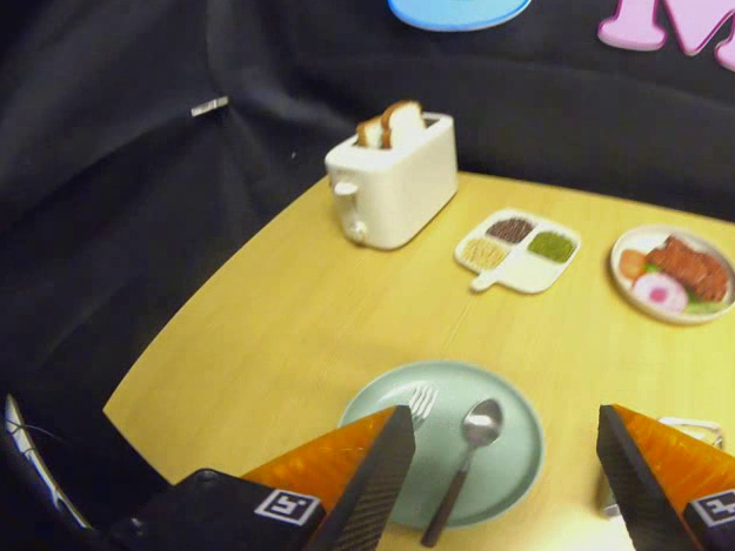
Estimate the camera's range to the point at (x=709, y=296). 34.2 cm.
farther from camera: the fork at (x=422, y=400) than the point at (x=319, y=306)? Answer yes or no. No.
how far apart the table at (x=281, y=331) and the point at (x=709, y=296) 57.3 cm.
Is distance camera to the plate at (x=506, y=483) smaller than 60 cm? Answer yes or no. Yes.
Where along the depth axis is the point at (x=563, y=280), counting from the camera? 47.7 cm.
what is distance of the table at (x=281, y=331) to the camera 52.1 cm.
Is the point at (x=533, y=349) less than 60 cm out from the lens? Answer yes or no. Yes.
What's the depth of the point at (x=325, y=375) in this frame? 45.0 cm.
